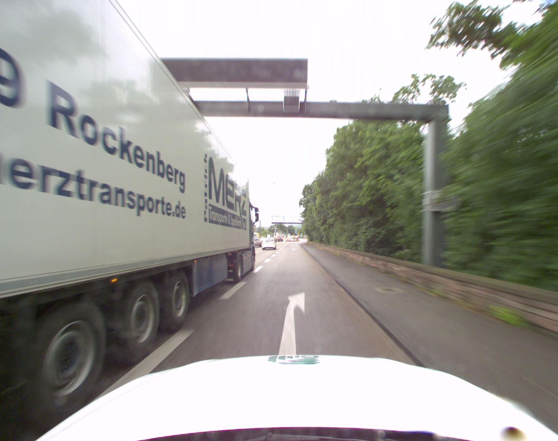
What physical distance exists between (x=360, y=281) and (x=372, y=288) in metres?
1.46

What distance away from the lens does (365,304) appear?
661 cm

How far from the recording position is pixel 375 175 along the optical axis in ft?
47.9

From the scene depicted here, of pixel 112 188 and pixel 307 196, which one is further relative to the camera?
pixel 307 196

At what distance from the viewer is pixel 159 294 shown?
4.57 m

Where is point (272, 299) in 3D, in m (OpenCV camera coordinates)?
(-0.17, 1.95, 7.77)

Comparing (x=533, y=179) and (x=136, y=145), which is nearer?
(x=136, y=145)

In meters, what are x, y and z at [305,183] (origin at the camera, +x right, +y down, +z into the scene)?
(5.40, -7.18, 63.39)

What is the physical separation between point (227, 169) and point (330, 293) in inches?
175

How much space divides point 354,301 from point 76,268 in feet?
19.3

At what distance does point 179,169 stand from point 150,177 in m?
1.20

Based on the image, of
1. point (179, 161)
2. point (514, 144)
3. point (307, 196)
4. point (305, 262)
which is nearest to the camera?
point (179, 161)

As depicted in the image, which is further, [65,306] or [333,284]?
[333,284]

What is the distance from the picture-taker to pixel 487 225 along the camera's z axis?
6915 mm

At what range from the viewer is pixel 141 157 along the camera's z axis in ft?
12.7

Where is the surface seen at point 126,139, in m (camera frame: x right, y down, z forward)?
(-1.70, -0.88, 3.60)

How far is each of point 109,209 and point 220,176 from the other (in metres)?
5.14

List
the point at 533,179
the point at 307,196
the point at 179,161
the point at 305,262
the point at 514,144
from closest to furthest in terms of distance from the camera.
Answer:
the point at 179,161
the point at 533,179
the point at 514,144
the point at 305,262
the point at 307,196

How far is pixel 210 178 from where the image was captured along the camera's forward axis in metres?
7.17

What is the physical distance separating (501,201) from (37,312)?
794cm

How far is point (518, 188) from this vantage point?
6.25m

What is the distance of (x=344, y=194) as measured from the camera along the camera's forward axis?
1976 cm

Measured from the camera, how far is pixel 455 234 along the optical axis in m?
7.34
